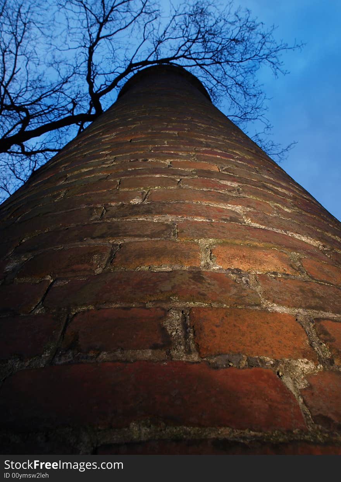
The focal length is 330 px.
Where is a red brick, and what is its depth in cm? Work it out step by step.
Pixel: (152, 290)
Opposite edges: (49, 290), (250, 288)
Apparent size = sqrt((250 - 49)^2 + (290 - 288)^2) = 201 px
Physical size ≈ 21.0 cm
Depth = focal length * physical size / apparent size = 330 * 21.0 / 201 = 34.5 cm
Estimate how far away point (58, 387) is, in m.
0.264
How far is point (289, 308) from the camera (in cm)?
34.0
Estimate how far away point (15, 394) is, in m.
0.264
